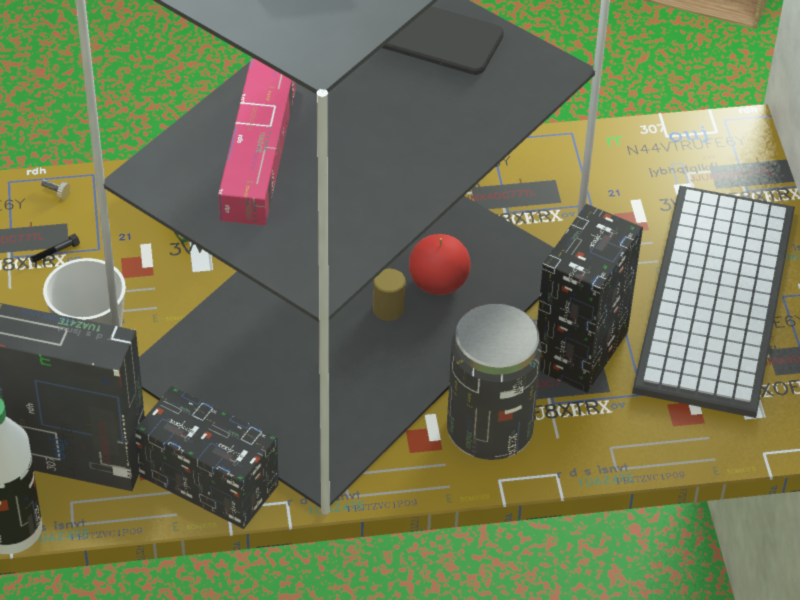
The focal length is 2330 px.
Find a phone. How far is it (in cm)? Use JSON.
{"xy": [449, 40], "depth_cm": 233.6}
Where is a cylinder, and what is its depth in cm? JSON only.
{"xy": [389, 295], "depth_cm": 244.3}
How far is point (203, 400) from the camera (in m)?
2.400
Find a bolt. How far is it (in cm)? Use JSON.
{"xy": [59, 189], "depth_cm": 257.8}
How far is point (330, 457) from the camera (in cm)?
235.5
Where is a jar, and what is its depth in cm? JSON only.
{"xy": [493, 381], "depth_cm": 226.2}
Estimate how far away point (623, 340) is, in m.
2.472
